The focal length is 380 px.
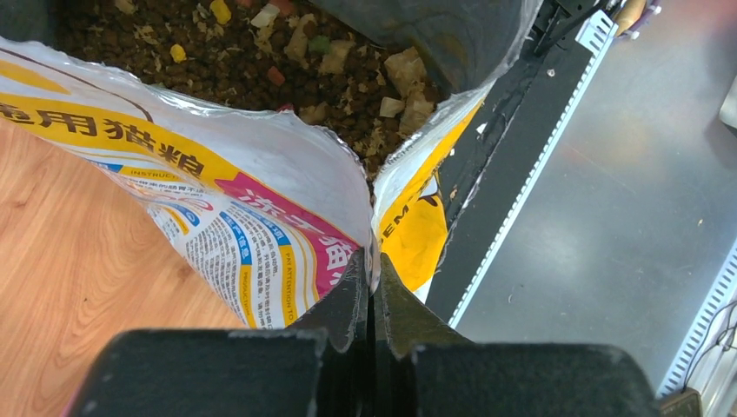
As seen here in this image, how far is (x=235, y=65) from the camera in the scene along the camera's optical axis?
0.331 meters

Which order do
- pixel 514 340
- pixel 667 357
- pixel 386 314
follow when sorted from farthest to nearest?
pixel 667 357 > pixel 514 340 > pixel 386 314

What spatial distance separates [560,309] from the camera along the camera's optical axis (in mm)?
465

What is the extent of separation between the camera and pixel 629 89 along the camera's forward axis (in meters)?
0.460

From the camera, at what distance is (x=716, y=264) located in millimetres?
525

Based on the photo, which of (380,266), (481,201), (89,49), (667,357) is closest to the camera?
(380,266)

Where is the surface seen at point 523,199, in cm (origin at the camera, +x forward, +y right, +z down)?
(43.6, 17.2, -1.5)

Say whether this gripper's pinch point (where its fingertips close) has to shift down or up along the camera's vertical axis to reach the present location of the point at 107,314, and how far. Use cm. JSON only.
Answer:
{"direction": "down", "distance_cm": 7.6}

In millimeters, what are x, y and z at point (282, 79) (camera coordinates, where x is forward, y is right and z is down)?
(334, -82, -118)

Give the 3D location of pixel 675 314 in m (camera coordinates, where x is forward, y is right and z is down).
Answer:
(0.514, 0.416, 0.141)

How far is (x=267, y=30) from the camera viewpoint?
12.86 inches

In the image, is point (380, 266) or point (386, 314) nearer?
point (386, 314)

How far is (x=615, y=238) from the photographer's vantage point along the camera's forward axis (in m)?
0.476

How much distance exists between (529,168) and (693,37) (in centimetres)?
29.1

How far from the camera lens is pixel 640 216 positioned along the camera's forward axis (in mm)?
483

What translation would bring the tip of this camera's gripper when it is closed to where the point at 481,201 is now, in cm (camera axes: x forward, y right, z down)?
(27.2, 12.0, -2.9)

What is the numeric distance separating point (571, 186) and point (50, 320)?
1.813ft

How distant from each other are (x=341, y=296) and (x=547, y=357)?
0.216 ft

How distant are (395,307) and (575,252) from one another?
1.468ft

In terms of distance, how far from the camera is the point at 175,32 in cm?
32.2

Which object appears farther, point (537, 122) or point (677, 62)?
point (677, 62)

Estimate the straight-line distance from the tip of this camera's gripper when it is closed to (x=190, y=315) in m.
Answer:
0.284

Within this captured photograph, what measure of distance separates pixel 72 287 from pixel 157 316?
0.075 meters

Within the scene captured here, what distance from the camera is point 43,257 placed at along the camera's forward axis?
322mm

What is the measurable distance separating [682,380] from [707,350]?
2.33 inches

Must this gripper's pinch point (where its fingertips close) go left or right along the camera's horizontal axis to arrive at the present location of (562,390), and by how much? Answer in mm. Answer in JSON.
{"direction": "right", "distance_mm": 17}

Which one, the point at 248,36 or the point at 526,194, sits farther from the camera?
the point at 526,194
